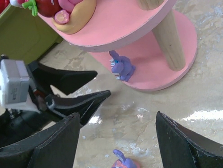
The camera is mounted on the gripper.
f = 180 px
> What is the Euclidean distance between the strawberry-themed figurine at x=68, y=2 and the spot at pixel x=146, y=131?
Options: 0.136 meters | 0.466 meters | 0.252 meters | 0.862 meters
0.252 meters
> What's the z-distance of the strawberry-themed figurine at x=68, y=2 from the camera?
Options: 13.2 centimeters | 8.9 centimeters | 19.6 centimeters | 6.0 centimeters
19.6 centimeters
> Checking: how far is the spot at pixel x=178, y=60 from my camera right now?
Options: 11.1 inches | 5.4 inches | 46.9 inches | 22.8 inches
11.1 inches
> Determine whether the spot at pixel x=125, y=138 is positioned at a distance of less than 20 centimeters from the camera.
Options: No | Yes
No
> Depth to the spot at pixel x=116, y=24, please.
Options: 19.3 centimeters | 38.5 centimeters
19.3 centimeters
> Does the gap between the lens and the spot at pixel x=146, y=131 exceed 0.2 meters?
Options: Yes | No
Yes
